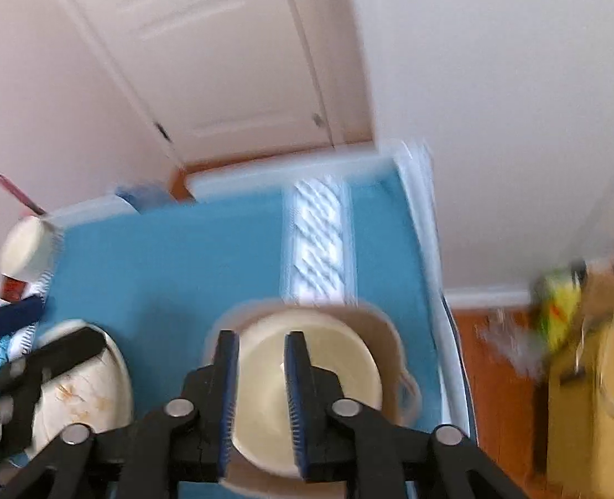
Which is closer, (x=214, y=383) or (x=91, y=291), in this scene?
(x=214, y=383)

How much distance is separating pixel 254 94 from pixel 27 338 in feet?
3.59

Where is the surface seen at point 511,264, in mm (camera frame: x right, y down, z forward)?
(505, 33, 729)

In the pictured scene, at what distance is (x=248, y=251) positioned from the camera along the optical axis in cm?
32.8

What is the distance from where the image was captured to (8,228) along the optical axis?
2.167 ft

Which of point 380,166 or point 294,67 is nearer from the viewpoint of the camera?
point 380,166

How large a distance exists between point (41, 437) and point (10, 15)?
3.545 feet

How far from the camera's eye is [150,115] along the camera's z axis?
48.51 inches

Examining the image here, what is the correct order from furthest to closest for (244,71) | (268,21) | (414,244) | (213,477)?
(244,71)
(268,21)
(414,244)
(213,477)

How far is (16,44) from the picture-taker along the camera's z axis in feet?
1.88

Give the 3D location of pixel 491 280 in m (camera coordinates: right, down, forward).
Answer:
(0.487, 0.077, 0.802)

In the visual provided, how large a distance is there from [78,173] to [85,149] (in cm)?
9.3

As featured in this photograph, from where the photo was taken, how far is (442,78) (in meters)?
0.40

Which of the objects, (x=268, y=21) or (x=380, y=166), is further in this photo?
(x=268, y=21)

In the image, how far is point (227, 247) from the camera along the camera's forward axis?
0.34 meters

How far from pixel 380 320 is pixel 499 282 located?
76.1 centimetres

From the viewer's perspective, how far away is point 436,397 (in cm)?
22.1

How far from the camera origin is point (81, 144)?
91.8cm

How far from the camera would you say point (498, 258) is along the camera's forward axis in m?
0.72

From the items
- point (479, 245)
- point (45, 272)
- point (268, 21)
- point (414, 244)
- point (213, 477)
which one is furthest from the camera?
point (268, 21)

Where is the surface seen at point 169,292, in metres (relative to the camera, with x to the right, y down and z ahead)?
(-0.134, 0.042, 0.315)

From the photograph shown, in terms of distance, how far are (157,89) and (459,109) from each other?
3.706 feet

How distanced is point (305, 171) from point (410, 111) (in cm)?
21.9
